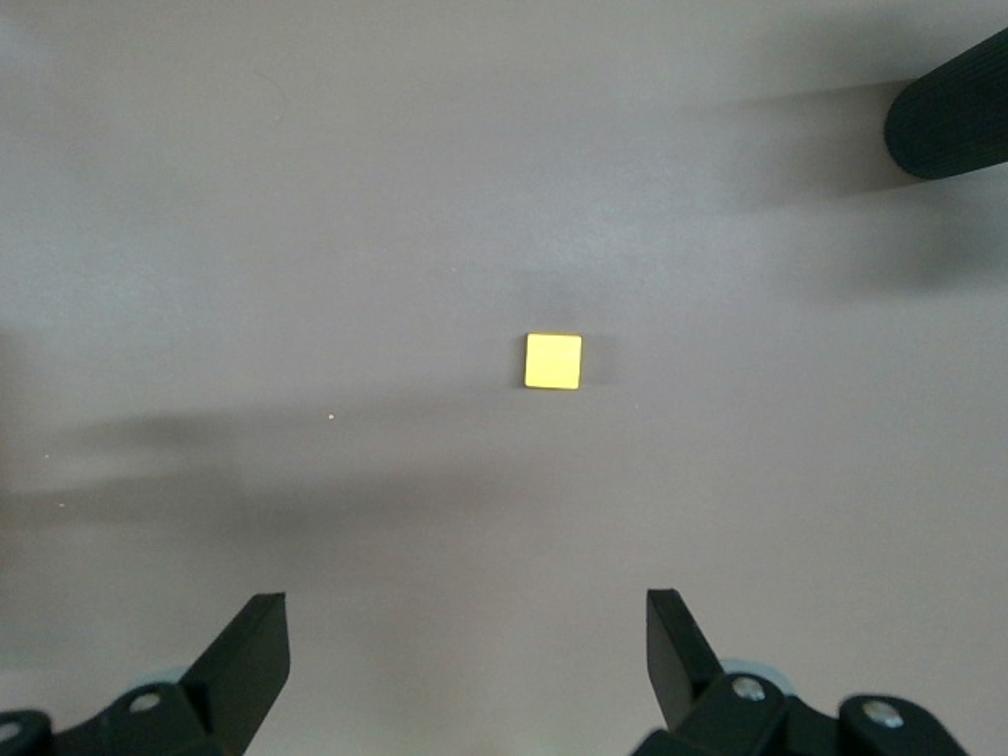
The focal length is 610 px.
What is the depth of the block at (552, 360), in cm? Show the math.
True size ≈ 5.2 cm
Endpoints: (524, 360), (581, 362)
Apparent size = √((581 − 524)² + (362 − 360)²) = 57 px
Distance from the camera = focal length × true size ÷ apparent size = 610 × 5.2 ÷ 57 = 55.6 cm
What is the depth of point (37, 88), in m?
0.60
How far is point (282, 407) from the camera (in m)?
0.63
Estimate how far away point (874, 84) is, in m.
0.57
